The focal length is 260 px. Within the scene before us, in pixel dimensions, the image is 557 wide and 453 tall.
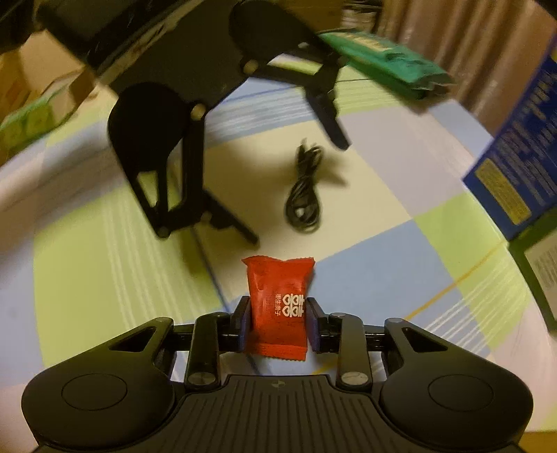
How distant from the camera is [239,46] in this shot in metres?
0.105

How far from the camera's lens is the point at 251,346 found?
12.4 cm

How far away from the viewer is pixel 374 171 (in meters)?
0.202

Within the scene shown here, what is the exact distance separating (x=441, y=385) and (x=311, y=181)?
6.07 inches

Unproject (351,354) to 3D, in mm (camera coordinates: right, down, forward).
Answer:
(22, 33, 69)

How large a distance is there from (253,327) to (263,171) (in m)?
0.120

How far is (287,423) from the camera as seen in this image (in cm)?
4.3

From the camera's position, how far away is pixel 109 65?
7.9 cm

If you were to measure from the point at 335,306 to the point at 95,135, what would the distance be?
0.930ft

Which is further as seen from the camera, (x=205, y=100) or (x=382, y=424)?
(x=205, y=100)

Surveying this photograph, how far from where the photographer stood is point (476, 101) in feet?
2.570

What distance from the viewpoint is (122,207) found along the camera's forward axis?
0.175 m

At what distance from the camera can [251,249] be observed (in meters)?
0.167

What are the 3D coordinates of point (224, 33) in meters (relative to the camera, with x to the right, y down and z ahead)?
(-0.026, -0.104, 0.098)

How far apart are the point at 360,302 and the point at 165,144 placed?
142 mm

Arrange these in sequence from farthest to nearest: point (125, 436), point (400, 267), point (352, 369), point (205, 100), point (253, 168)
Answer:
point (253, 168) > point (400, 267) > point (205, 100) > point (352, 369) > point (125, 436)

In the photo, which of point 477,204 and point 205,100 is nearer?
point 205,100
